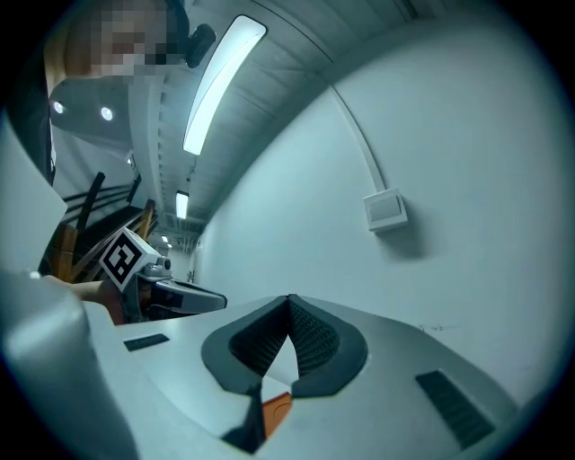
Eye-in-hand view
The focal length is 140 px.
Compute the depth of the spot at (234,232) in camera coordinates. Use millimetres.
The spot at (234,232) sits about 1143 mm away.
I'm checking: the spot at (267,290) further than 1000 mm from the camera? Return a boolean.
False
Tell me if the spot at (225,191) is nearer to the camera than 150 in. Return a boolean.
True
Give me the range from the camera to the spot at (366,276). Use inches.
Roughly 11.9 in from the viewpoint.
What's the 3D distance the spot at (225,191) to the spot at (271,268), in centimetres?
Estimated: 168.3 cm.
